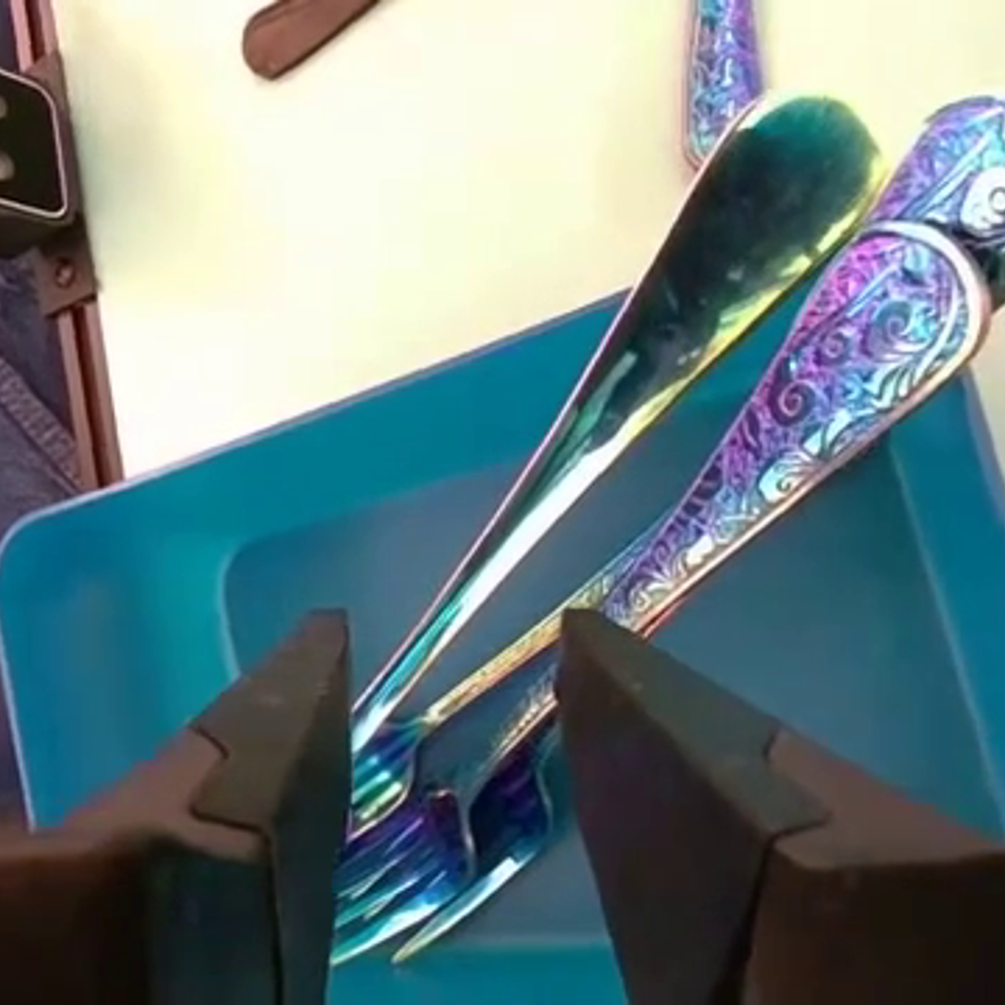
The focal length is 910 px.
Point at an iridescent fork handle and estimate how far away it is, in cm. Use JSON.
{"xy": [721, 43], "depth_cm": 18.0}
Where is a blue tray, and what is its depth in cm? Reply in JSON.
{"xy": [869, 626], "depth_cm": 17.2}
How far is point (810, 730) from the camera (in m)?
0.178
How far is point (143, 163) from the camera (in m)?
0.264
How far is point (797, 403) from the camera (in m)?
0.117
